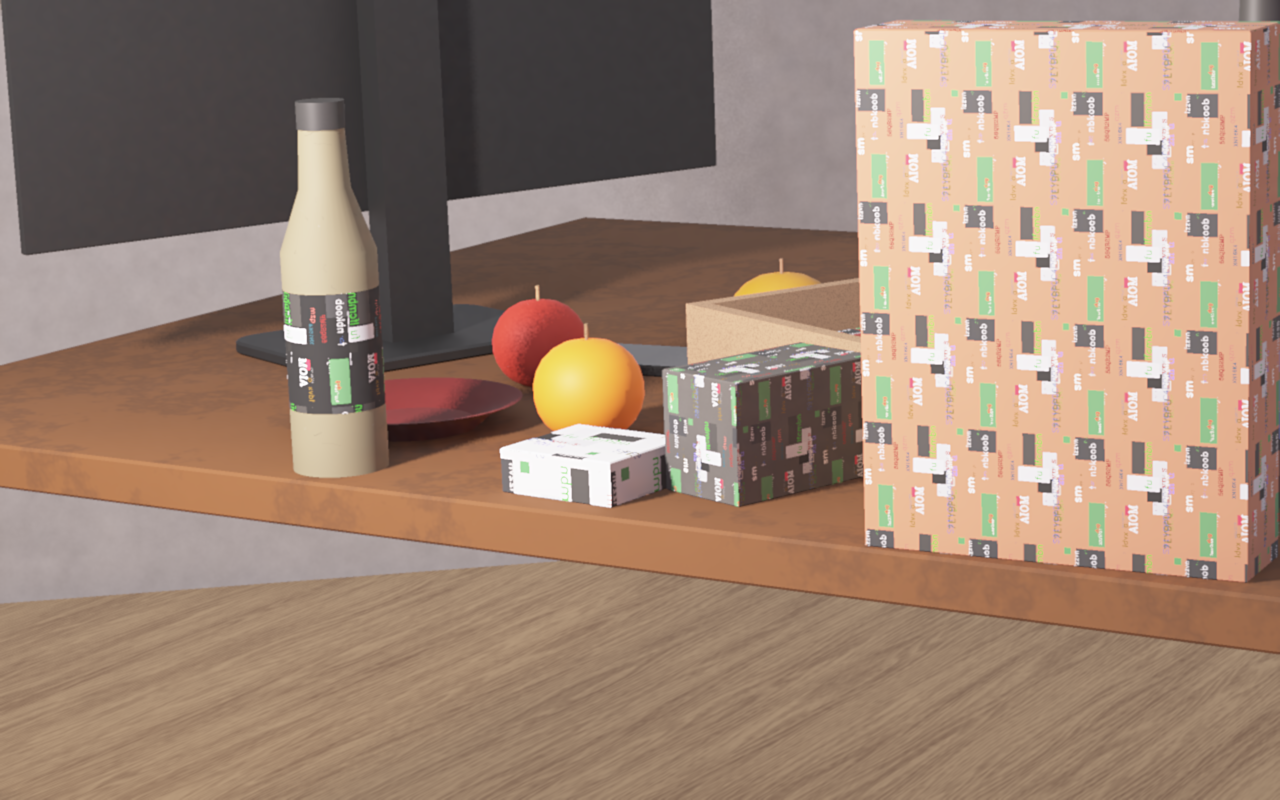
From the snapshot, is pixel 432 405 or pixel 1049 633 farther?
pixel 1049 633

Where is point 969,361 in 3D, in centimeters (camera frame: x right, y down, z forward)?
(17.5, -2.0, 152.7)

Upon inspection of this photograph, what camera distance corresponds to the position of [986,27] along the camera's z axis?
4.923 ft

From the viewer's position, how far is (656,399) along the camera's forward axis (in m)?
1.986

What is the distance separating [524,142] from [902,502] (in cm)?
77.4

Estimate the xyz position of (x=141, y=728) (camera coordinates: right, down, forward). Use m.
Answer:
(-0.695, 0.458, 4.023)

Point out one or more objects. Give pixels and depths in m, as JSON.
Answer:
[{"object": "bottle", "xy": [331, 309], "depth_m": 1.769}]

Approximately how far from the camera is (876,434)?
1562mm

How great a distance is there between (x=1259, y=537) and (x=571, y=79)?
925 mm

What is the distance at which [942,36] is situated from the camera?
149.8 centimetres

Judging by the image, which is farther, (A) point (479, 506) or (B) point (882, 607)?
(B) point (882, 607)

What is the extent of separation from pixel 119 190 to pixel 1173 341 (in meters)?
0.879

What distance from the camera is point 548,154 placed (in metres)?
2.270

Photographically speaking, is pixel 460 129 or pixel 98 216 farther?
pixel 460 129

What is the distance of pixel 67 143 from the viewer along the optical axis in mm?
2029

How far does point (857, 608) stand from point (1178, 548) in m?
2.998

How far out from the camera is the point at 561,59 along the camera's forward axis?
2.264 metres

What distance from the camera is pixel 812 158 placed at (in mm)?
4758
